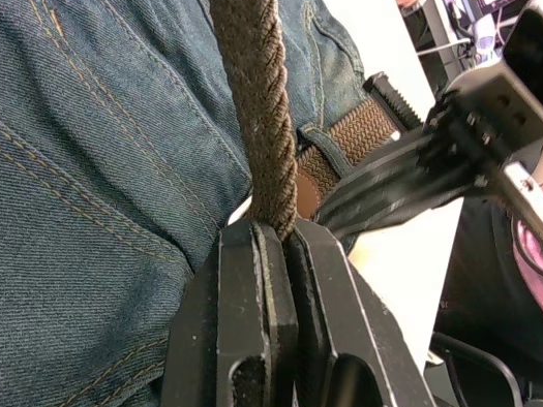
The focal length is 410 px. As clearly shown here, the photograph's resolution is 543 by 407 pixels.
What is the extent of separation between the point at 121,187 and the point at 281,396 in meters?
0.118

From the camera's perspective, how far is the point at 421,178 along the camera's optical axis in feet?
0.615

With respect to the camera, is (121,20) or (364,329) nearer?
(364,329)

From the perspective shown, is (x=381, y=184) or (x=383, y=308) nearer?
(x=383, y=308)

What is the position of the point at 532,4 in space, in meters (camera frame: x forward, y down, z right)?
(0.149, -0.070, 0.092)

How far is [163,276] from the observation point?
0.531ft

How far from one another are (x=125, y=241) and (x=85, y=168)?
0.031 metres

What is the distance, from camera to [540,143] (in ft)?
0.548

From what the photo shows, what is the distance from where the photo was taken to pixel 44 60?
0.490 feet

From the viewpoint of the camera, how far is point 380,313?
6.4 cm

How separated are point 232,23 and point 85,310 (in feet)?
0.355

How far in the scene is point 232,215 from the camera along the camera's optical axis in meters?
0.198

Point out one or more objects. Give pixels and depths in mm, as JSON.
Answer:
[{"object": "braid", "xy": [254, 122], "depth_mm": 83}]

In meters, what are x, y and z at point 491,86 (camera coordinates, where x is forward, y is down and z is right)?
(0.175, -0.049, 0.092)

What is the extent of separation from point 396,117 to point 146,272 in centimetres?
14.6

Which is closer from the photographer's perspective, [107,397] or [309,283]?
[309,283]

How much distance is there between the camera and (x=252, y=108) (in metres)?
0.082

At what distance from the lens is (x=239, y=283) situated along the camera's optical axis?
65mm
